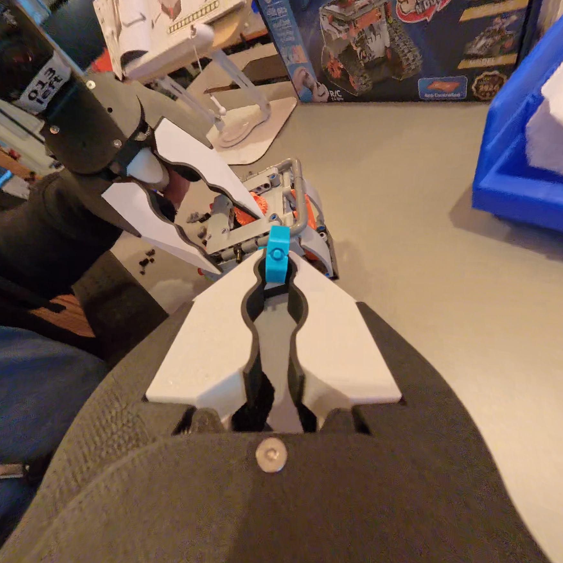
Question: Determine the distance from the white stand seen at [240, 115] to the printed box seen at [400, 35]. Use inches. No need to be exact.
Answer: I get 14 inches.

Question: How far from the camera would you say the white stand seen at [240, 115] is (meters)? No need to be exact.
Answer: Maybe 0.54 meters.

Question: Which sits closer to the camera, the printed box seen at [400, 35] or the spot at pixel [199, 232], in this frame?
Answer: The printed box seen at [400, 35] is in front.

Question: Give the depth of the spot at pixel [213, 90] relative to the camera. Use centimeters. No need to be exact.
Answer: It's 70 centimeters away.

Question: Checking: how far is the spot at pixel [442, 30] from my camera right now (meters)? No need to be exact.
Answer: 0.25 meters.

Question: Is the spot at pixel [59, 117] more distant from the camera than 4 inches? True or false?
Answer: true

